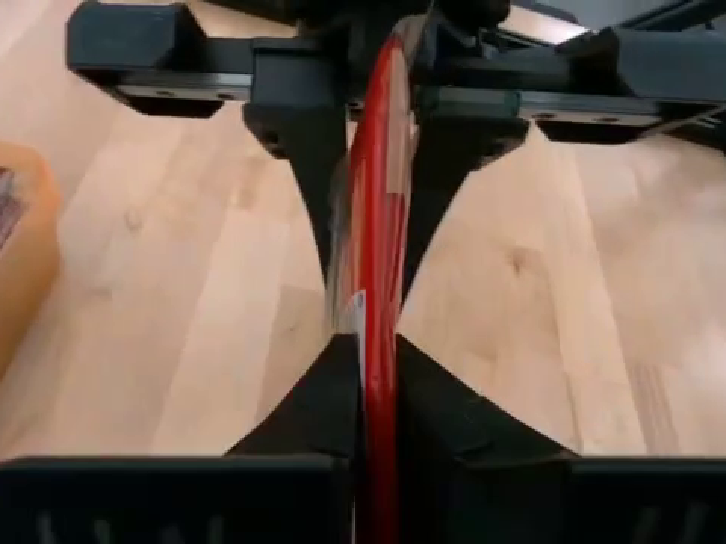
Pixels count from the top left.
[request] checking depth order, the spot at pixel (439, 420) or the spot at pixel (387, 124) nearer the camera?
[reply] The spot at pixel (439, 420)
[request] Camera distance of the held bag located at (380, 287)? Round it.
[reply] 0.09 m
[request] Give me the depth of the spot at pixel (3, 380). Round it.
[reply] 0.22 m
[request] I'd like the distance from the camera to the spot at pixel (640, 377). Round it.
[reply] 0.34 m
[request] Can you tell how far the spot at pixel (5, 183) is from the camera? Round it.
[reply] 0.21 m
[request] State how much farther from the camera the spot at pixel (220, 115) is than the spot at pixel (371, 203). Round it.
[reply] 0.27 m
